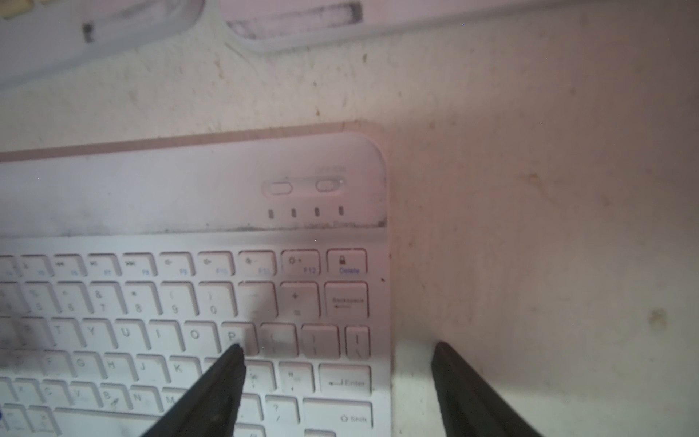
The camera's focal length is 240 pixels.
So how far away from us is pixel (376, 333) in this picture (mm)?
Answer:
98 mm
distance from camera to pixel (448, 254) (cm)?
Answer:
8.9 cm
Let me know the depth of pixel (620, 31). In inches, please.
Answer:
2.7 in
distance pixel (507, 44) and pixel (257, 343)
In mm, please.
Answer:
133 mm
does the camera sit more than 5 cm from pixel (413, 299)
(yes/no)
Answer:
yes
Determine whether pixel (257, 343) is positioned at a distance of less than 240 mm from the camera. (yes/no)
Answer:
yes
